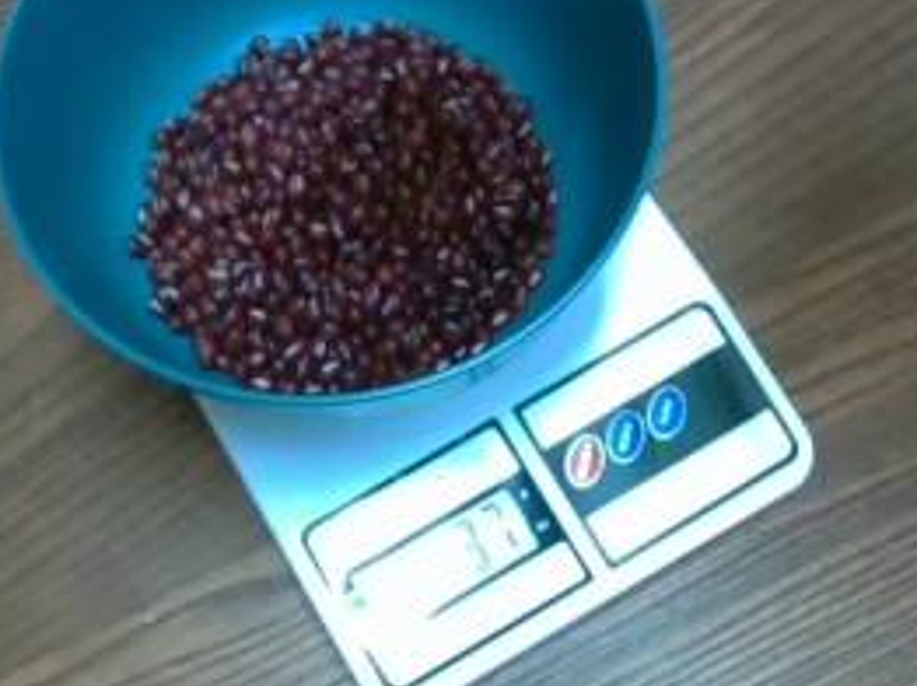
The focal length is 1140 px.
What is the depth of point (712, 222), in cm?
37.3
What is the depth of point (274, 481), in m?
0.339
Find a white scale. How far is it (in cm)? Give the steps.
Position in the image: (474, 509)
Edge pixels: (295, 567), (728, 316)
Apparent size = √((728 - 295)² + (567 - 316)²) = 500 px
Physical size ≈ 15.0 cm
Depth = focal length · physical size / apparent size = 1140 · 15.0 / 500 = 34.2 cm
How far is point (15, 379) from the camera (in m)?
0.375
